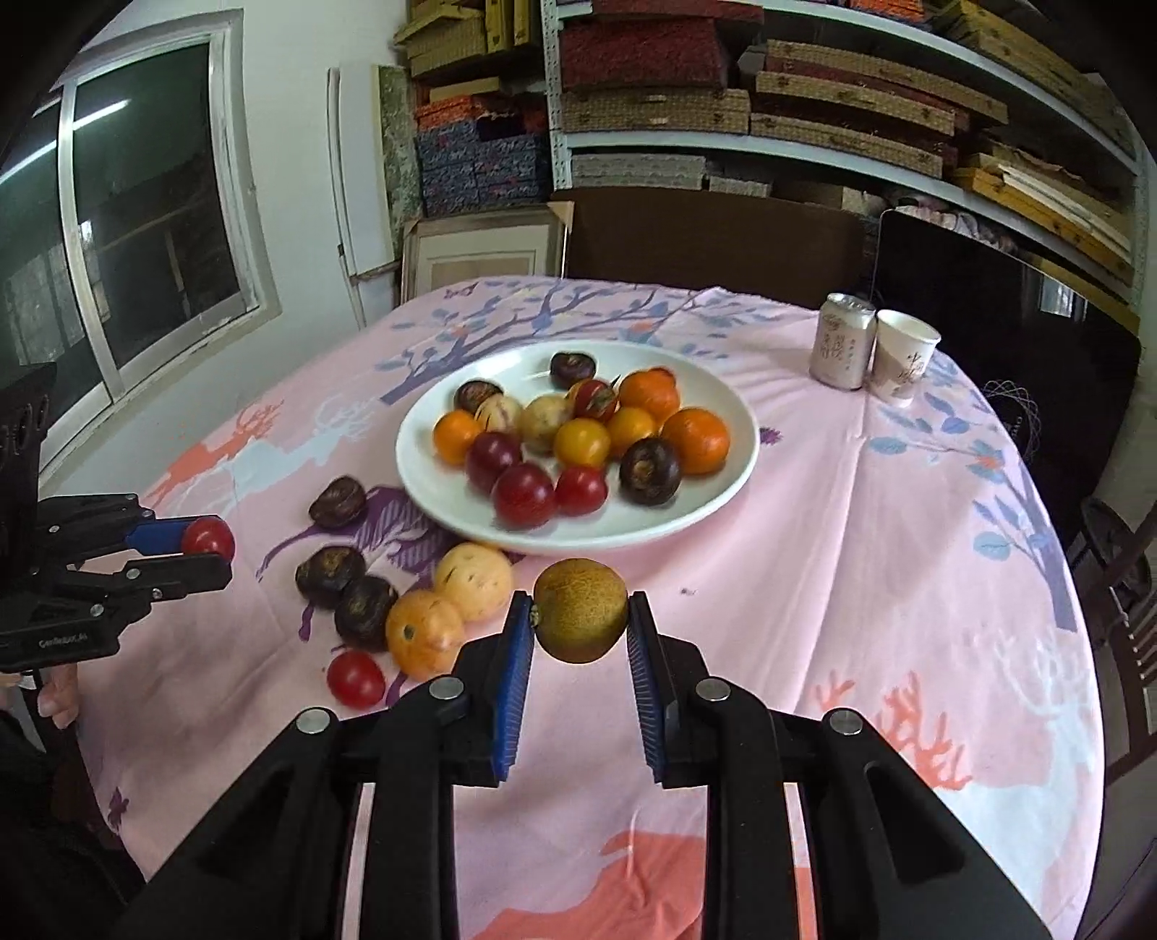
straight-line distance the drink can seen at (845,331) to the white plate seen at (440,487) ... 394 mm.
width of the pale yellow fruit seen at (580,599) in scene ... 23 mm.
farther of the paper cup seen at (905,340) and the pale yellow fruit seen at (580,599) ... The paper cup.
which farther the white plate seen at (440,487) vs the drink can seen at (845,331) ... The drink can.
